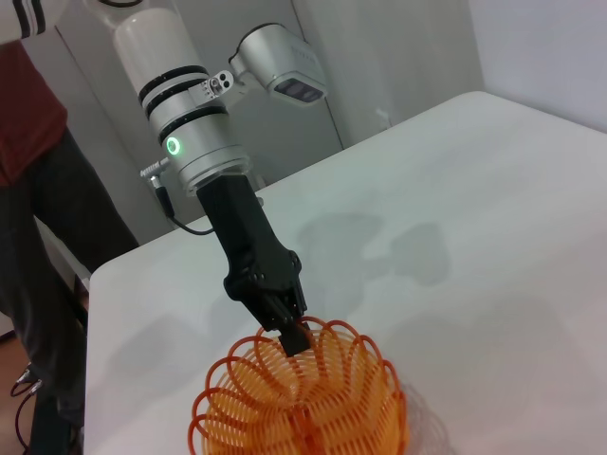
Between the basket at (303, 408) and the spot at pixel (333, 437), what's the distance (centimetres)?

approx 3.3 centimetres

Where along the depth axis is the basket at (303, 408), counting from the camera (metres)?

Approximately 0.421 metres.

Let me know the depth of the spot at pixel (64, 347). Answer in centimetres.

The depth is 152.1 centimetres.

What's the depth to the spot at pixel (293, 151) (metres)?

That's 2.306 metres.

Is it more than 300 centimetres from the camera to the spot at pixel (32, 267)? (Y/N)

N.

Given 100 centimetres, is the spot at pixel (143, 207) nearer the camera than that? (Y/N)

N.

